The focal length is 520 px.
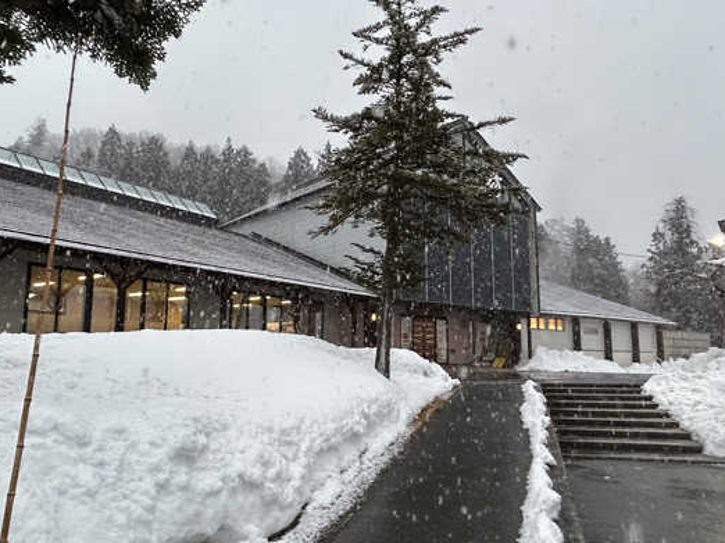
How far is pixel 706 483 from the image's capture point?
343 inches

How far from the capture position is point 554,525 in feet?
18.6

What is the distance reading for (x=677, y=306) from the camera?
45.7 m

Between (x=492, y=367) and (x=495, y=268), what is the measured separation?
208 inches

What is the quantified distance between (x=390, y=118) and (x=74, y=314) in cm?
1076

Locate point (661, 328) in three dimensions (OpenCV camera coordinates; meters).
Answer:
(19.95, 3.81, 35.79)

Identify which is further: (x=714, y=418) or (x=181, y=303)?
(x=181, y=303)

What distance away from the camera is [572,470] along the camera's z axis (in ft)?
31.8

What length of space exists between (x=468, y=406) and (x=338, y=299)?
415 inches

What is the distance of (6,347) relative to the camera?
6.26 meters

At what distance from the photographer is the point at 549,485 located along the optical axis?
718 cm

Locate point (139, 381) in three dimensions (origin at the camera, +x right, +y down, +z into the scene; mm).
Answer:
(-2741, 1347, 6290)

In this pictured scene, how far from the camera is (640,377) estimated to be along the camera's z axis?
55.0 ft

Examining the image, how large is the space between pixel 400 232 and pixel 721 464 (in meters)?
8.58

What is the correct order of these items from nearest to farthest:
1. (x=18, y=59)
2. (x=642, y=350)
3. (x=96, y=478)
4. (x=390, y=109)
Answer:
(x=96, y=478) < (x=18, y=59) < (x=390, y=109) < (x=642, y=350)

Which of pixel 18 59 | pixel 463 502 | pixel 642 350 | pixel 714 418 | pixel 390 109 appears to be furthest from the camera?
pixel 642 350

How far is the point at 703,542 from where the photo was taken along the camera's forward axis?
6370 mm

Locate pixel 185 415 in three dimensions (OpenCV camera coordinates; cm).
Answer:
(-193, 157, 558)

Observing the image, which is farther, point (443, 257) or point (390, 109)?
point (443, 257)

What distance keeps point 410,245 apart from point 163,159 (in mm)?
43710

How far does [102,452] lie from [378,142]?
11.1 m

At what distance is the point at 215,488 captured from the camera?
16.0ft
